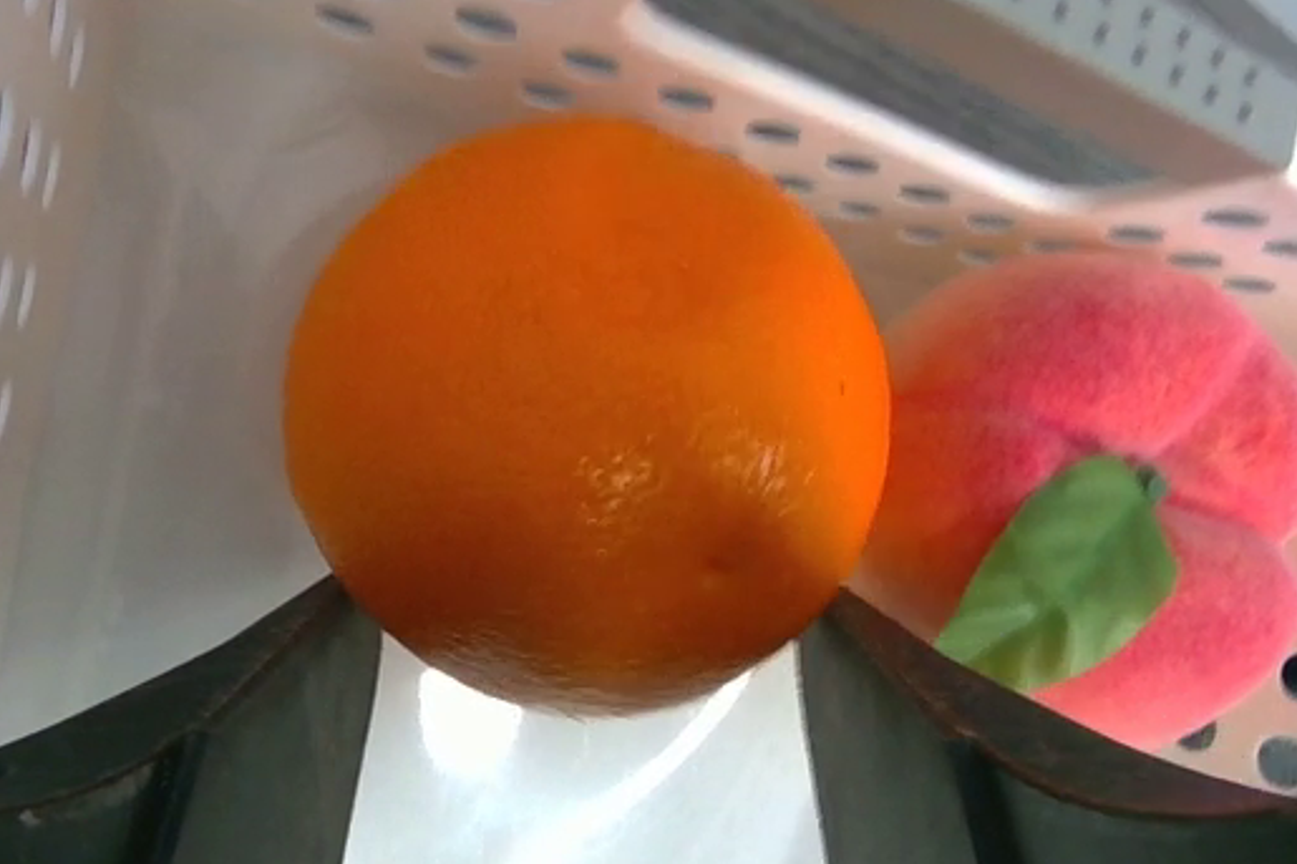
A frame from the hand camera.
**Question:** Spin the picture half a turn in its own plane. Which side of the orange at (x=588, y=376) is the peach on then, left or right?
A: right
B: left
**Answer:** B: left

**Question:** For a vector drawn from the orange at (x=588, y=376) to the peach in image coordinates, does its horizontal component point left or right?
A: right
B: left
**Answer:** A: right

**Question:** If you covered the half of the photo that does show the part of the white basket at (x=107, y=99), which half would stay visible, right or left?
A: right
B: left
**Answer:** A: right

